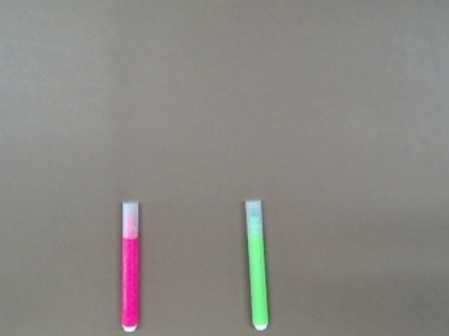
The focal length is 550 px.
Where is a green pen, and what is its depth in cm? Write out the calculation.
Pixel: (254, 207)
Edges: (253, 201), (261, 329)
Size in the image = sqrt((261 - 253)^2 + (329 - 201)^2) = 128 px
Actual size ≈ 13.2 cm
Depth = focal length * actual size / size in the image = 550 * 13.2 / 128 = 56.7 cm
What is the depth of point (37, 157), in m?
0.558
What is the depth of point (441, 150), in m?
0.555
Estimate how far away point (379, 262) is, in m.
0.563
